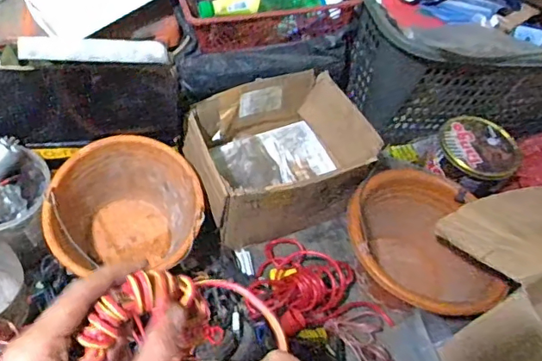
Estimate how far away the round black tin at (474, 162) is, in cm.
95.7
